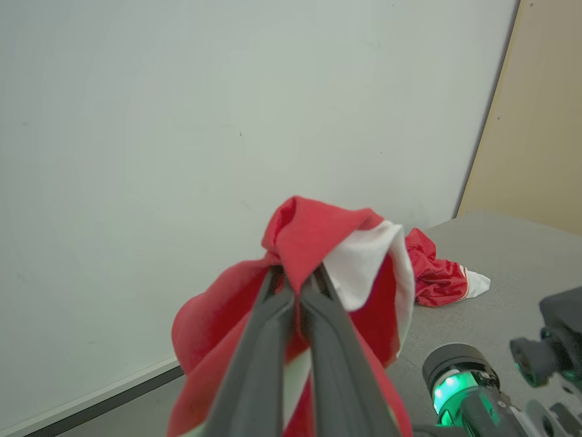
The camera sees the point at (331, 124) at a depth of 824mm.
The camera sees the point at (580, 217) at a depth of 1276mm.
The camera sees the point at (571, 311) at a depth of 101mm.
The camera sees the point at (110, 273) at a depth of 551mm.
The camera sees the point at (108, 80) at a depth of 464mm.
